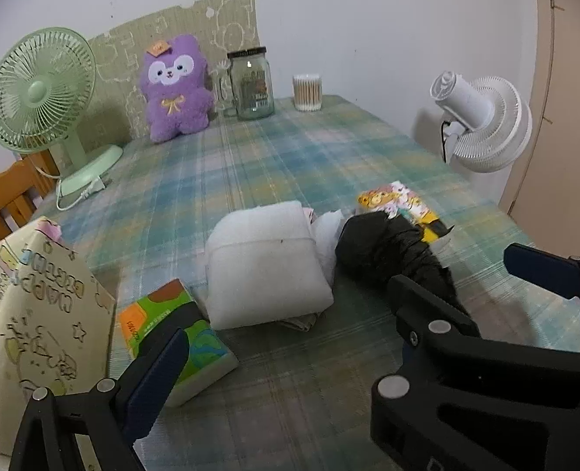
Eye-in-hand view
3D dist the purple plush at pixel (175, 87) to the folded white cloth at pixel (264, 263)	43.6 cm
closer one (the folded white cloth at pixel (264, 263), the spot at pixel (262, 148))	the folded white cloth at pixel (264, 263)
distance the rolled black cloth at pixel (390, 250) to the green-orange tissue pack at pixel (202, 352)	12.4 cm
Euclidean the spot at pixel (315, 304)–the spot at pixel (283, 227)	5.8 cm
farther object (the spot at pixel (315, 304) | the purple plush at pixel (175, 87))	the purple plush at pixel (175, 87)
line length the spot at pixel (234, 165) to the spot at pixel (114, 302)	22.3 cm
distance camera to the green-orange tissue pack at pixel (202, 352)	13.1 cm
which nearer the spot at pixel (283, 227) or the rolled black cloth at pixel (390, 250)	the rolled black cloth at pixel (390, 250)
